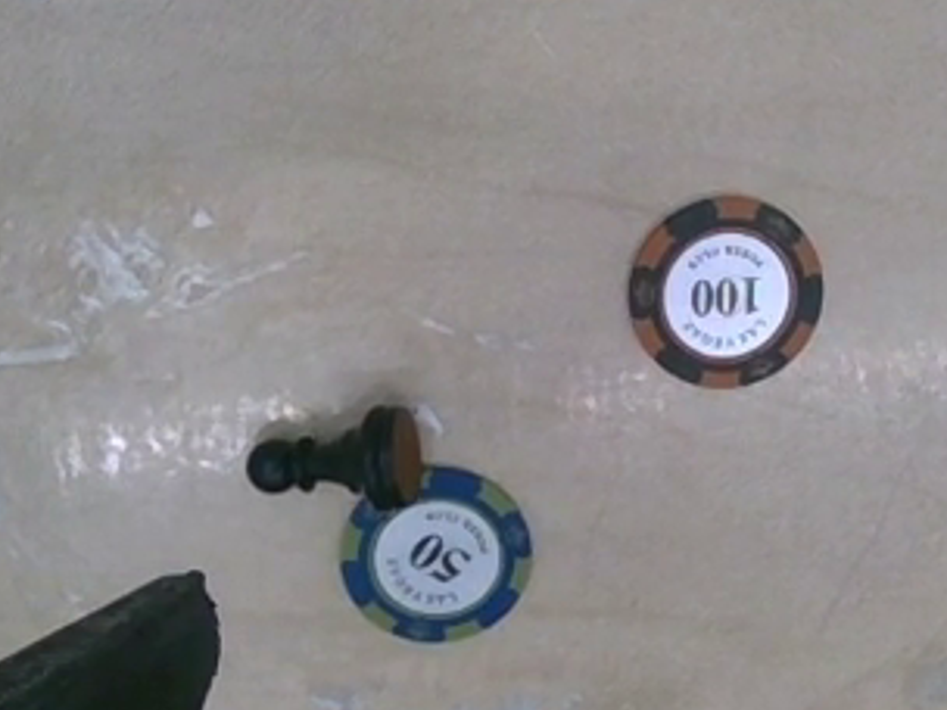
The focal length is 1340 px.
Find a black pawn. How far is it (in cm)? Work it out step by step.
Position in the image: (378, 462)
Endpoints: (265, 494), (423, 447)
Size in the image = √((423 - 265)² + (494 - 447)²) = 165 px
Real size ≈ 3.3 cm
Depth = focal length × real size / size in the image = 1340 × 3.3 / 165 = 26.8 cm
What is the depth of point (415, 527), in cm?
27.8
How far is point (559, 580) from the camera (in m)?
0.290
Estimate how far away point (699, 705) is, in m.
0.306
